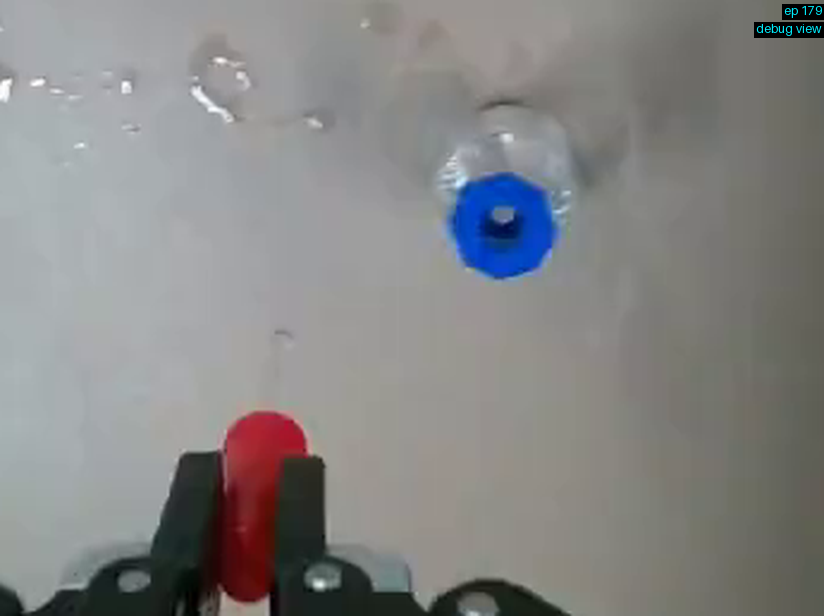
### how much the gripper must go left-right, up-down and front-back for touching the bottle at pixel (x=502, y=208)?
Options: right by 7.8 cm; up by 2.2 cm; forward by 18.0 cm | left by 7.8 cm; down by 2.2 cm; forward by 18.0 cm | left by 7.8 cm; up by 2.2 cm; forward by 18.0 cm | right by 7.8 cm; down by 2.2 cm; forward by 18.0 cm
right by 7.8 cm; up by 2.2 cm; forward by 18.0 cm

